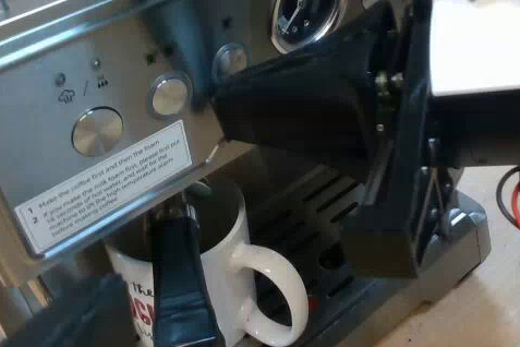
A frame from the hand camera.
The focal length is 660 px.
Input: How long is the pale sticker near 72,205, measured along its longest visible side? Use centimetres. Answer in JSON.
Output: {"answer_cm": 6.8}
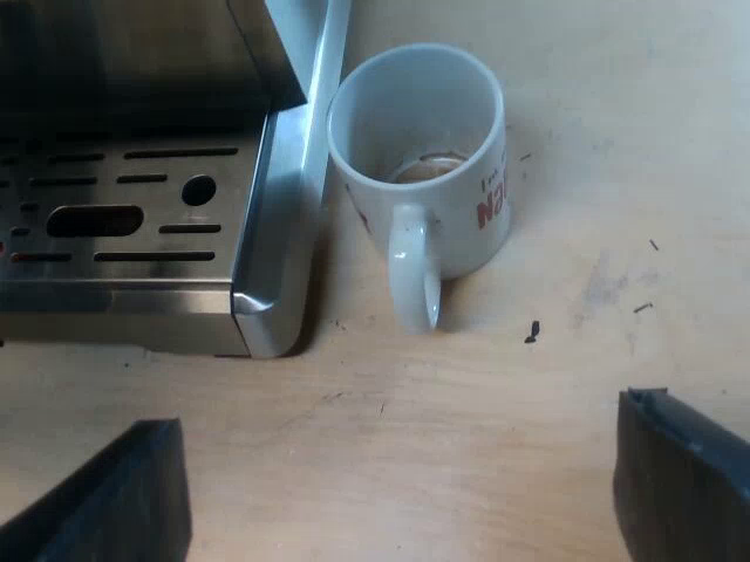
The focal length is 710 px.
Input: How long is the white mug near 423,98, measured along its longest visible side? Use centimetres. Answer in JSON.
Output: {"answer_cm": 11.9}
